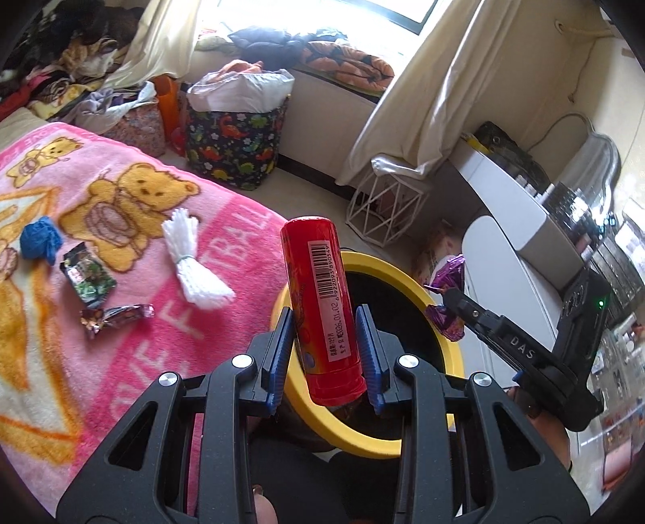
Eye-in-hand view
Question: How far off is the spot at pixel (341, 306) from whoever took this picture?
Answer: 11.1 cm

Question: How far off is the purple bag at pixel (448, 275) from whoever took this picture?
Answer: 21.2 cm

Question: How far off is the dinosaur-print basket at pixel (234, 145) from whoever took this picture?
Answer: 101.4 cm

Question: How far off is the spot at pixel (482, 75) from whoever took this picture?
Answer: 76.3 cm

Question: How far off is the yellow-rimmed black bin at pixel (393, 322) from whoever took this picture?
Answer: 38.4 cm

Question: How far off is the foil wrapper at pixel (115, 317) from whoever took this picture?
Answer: 16.7 cm

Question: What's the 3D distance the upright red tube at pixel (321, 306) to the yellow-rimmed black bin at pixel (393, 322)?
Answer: 31.1 cm

